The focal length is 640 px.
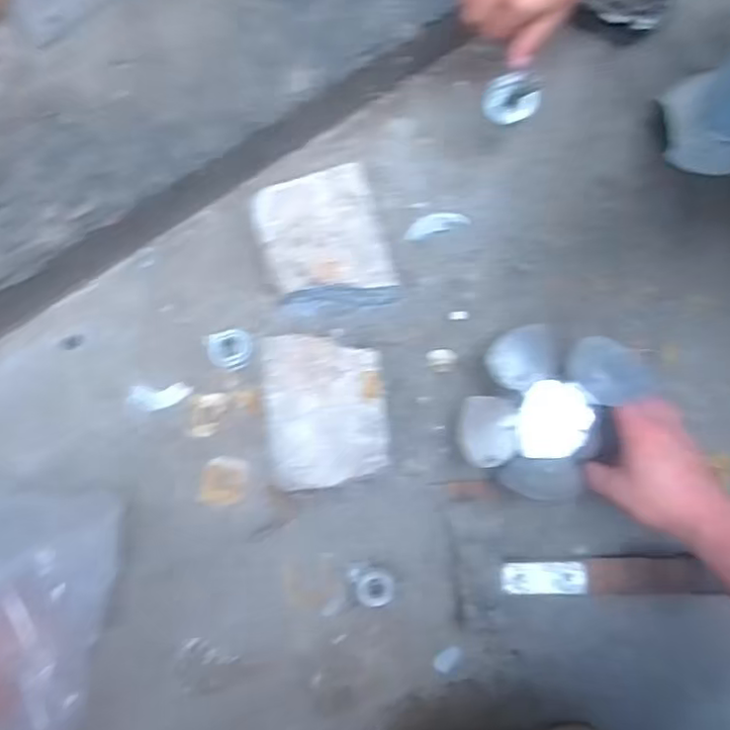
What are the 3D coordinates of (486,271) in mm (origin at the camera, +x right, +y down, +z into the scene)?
(121, -93, 634)

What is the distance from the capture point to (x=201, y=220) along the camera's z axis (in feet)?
2.07

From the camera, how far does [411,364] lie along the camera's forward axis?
619mm

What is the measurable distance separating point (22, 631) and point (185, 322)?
0.30 m

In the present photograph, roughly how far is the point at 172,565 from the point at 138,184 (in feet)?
1.13

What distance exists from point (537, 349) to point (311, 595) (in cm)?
30.8

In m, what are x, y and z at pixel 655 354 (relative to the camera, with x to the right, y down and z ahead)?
(0.289, -0.010, 0.633)

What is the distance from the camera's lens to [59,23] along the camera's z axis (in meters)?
0.56

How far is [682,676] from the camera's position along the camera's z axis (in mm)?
607

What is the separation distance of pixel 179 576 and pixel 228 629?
6.7 centimetres

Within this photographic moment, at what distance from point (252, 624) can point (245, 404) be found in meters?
0.20

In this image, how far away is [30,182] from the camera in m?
0.54

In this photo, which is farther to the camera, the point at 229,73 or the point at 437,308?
the point at 437,308

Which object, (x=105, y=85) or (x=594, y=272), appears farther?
(x=594, y=272)

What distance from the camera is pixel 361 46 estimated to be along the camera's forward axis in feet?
1.83

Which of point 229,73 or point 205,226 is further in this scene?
point 205,226

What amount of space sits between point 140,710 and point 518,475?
1.339ft

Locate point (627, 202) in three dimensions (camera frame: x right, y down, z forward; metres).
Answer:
(0.262, -0.163, 0.635)

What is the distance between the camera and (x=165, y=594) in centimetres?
58.8

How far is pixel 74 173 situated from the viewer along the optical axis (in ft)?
1.78

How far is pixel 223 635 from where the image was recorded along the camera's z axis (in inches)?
23.26
